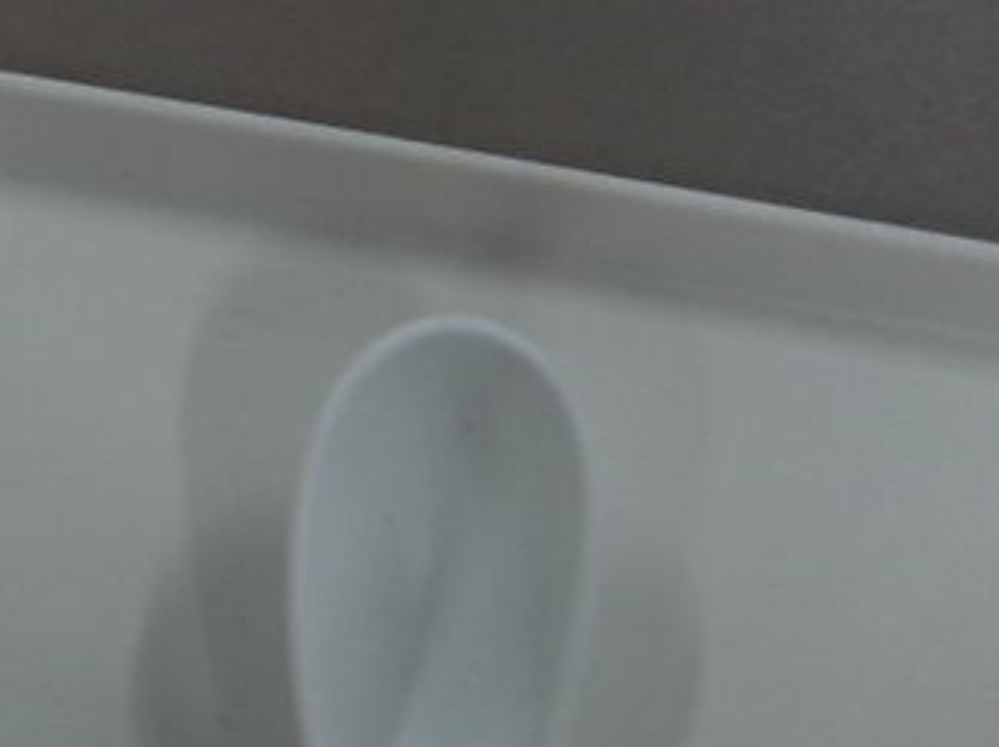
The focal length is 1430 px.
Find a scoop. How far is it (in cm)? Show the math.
Location: (438, 548)
Opposite edges: (293, 673), (573, 673)
Size in pixels = 573 − 293 = 280 px
Real size ≈ 3.3 cm
Depth = focal length × real size / size in pixels = 1430 × 3.3 / 280 = 16.9 cm
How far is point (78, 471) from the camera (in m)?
0.182
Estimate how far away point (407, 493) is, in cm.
17.2
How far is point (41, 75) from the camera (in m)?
0.199
